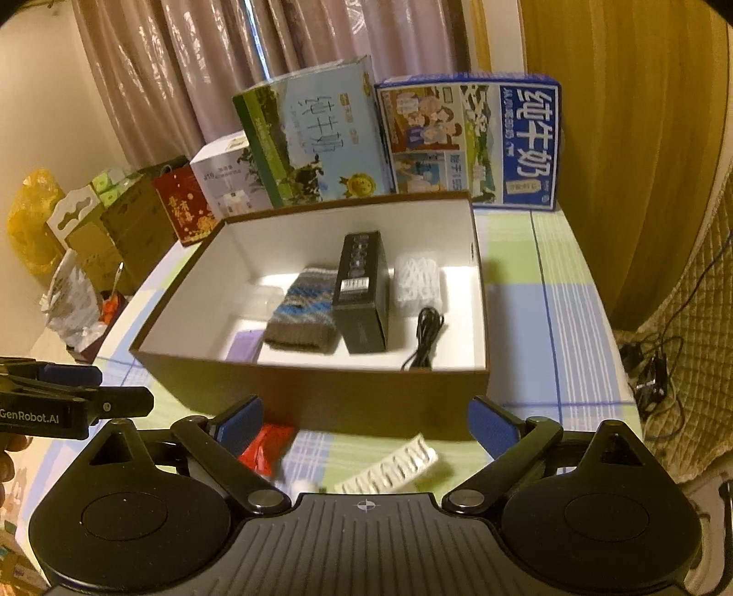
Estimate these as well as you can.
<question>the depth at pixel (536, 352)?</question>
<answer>34.1cm</answer>
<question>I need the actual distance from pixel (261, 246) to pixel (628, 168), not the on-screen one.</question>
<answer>68.5cm</answer>
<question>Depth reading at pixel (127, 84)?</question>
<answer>114.9cm</answer>
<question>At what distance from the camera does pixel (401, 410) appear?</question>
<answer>26.3cm</answer>
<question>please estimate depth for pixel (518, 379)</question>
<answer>32.4cm</answer>
